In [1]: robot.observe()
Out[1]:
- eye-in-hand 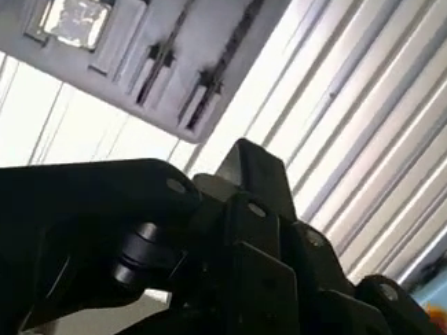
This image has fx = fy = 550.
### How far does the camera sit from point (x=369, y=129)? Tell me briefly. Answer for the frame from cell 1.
Point (x=369, y=129) is at a depth of 385mm.

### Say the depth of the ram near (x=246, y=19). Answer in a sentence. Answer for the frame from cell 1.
The ram near (x=246, y=19) has a depth from the camera of 341mm.

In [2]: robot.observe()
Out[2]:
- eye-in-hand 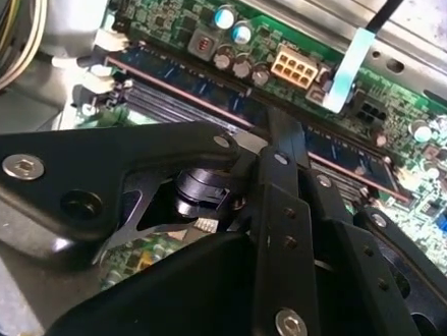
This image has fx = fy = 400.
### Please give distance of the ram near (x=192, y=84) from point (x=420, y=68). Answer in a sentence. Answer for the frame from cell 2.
The actual distance between the ram near (x=192, y=84) and point (x=420, y=68) is close to 109mm.

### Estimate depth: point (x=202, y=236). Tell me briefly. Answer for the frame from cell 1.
The depth of point (x=202, y=236) is 109mm.

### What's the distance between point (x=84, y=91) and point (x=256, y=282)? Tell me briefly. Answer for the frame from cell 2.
The estimated distance from point (x=256, y=282) to point (x=84, y=91) is 159mm.

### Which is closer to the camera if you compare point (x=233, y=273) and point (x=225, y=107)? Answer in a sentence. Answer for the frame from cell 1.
From the camera's viewpoint, the closer of point (x=233, y=273) and point (x=225, y=107) is point (x=233, y=273).

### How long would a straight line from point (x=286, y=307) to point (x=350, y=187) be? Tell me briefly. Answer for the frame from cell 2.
The estimated distance from point (x=350, y=187) to point (x=286, y=307) is 147mm.

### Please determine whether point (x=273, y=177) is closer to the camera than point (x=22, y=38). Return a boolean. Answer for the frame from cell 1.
True

